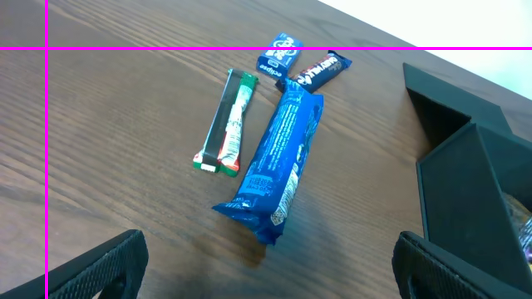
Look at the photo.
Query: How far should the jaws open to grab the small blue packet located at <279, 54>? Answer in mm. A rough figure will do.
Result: 39
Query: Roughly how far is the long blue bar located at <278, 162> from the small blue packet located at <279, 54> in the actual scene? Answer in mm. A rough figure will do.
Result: 183
